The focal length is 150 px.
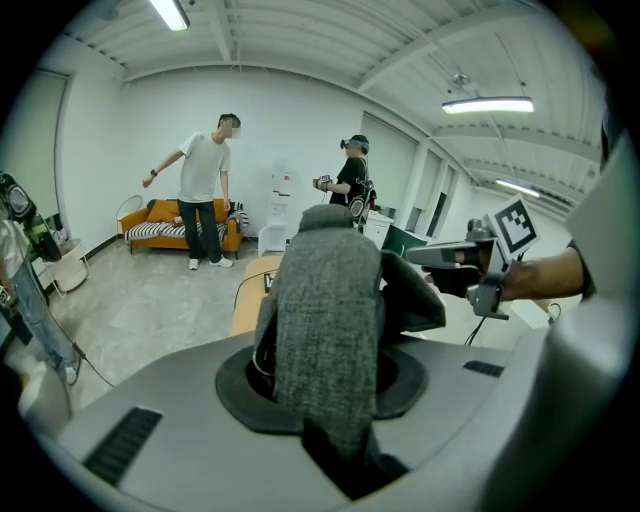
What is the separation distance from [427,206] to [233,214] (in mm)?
4103

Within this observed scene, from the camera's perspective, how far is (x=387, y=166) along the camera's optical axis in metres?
2.434

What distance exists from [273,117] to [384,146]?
1894 mm

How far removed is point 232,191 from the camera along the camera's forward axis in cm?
182.0

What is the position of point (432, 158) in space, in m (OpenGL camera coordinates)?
(2.582, 2.177, -2.640)

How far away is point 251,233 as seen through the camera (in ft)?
7.145

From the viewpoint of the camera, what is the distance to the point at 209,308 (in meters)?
1.033

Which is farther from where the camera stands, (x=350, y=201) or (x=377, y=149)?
(x=377, y=149)

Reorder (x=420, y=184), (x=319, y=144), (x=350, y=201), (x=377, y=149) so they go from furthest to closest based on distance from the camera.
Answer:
(x=420, y=184)
(x=377, y=149)
(x=319, y=144)
(x=350, y=201)

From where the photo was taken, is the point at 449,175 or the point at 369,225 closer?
the point at 369,225

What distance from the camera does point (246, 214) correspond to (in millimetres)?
2023

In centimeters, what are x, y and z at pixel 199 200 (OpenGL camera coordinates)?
(-114.1, 50.4, -117.2)

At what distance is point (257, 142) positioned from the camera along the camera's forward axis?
1633mm

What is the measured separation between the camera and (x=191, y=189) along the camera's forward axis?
3.541 feet

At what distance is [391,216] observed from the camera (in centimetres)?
322.3

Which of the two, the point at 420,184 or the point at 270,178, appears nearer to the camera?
the point at 270,178

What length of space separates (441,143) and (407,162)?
970 millimetres

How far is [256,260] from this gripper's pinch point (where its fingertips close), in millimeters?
1062

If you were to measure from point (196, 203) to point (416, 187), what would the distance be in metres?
3.666

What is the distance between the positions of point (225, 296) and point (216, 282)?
23.2 cm

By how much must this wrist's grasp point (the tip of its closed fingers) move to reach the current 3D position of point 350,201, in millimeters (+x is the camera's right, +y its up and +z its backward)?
(271, 523, -1198)

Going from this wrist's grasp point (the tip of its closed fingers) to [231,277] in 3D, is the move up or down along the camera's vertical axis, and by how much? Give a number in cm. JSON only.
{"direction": "down", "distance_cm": 19.6}

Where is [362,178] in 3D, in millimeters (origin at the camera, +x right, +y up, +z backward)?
(358, 627, -1161)

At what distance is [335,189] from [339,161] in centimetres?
118.6

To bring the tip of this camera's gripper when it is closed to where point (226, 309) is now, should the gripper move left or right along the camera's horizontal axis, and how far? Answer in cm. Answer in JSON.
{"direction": "left", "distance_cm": 76.5}

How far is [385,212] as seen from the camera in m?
3.148

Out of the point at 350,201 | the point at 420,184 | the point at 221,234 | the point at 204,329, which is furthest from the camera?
the point at 420,184
